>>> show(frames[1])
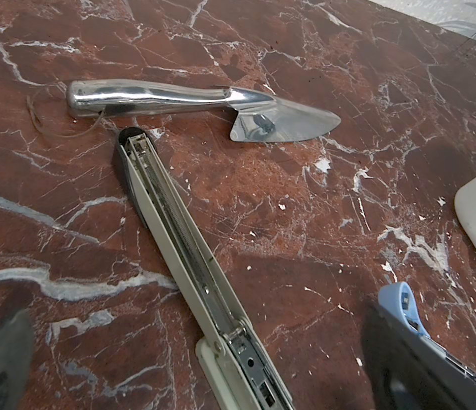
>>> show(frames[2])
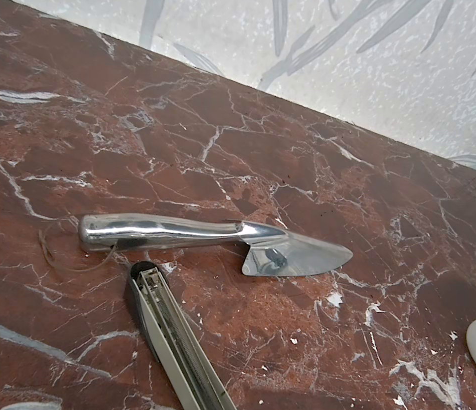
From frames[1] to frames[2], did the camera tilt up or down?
Up
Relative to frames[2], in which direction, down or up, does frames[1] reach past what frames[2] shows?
Down
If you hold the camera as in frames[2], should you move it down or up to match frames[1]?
Down
